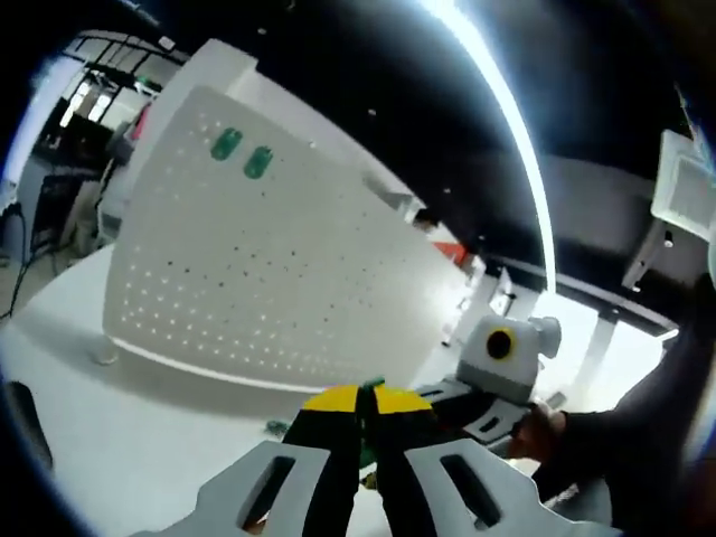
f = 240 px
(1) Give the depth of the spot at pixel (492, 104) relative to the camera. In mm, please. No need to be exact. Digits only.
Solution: 1527
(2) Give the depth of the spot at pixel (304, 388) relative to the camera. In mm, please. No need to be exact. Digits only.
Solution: 407
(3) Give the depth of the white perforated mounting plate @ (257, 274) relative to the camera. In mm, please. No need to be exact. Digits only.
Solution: 303
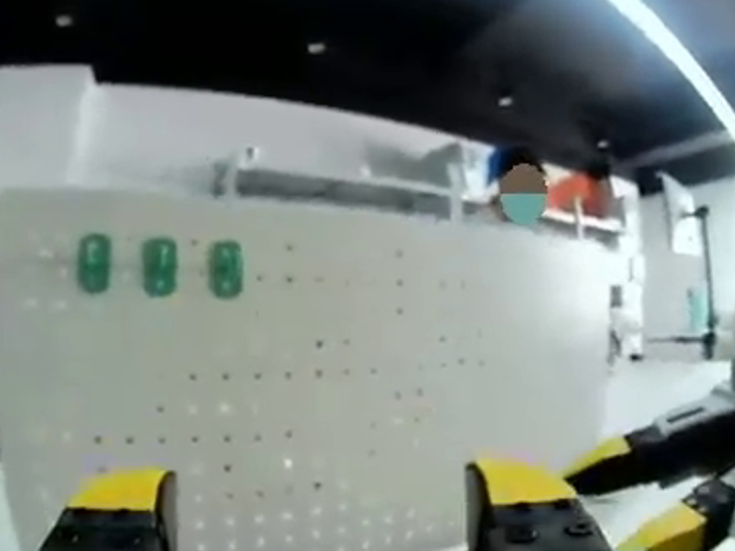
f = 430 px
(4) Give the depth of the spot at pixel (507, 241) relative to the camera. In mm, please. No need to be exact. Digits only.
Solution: 463
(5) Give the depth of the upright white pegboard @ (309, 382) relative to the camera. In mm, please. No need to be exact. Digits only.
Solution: 346
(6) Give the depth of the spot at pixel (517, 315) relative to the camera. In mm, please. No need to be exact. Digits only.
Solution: 464
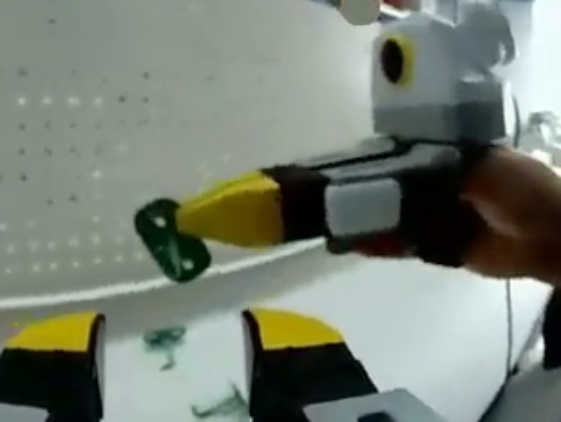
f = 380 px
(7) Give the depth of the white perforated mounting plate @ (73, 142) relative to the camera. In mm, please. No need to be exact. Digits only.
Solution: 331
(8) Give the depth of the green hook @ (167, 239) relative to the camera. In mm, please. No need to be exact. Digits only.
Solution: 167
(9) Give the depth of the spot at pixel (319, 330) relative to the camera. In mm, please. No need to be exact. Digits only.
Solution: 104
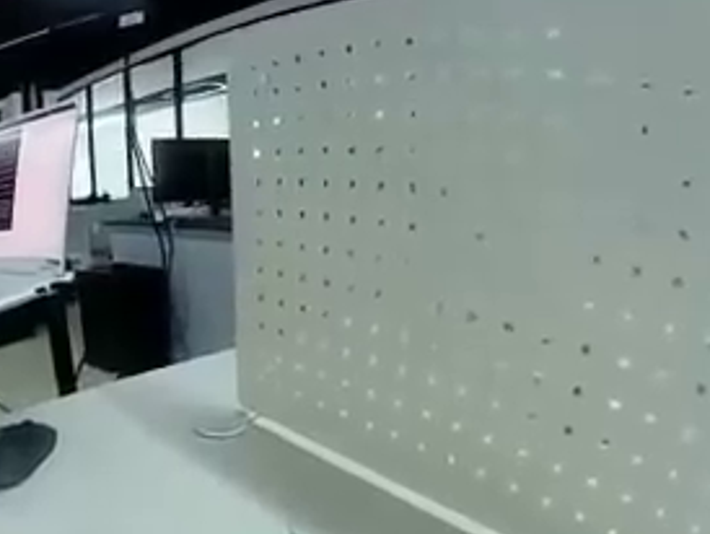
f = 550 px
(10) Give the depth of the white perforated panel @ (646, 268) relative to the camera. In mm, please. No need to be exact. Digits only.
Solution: 275
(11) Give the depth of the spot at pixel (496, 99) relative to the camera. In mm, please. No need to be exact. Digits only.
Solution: 321
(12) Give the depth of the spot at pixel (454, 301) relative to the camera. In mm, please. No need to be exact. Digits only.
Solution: 359
